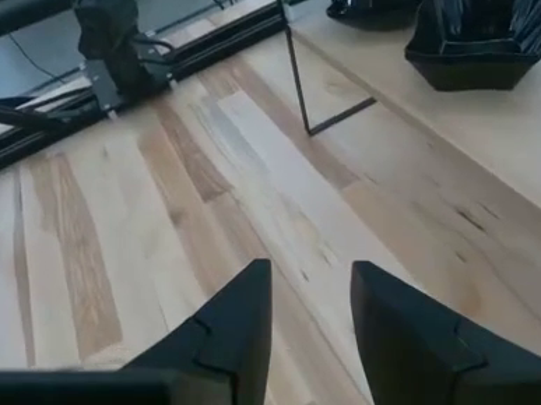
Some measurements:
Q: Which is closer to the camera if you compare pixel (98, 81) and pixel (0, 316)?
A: Pixel (0, 316)
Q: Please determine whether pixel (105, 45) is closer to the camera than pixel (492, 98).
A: No
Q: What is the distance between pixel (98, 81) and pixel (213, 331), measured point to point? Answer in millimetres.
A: 728 mm
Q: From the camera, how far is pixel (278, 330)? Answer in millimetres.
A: 417 mm
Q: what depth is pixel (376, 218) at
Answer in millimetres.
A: 471 mm
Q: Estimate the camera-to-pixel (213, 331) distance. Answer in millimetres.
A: 69 mm
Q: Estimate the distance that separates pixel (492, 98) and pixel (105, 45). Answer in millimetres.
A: 565 mm
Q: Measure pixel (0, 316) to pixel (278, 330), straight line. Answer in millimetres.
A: 350 mm
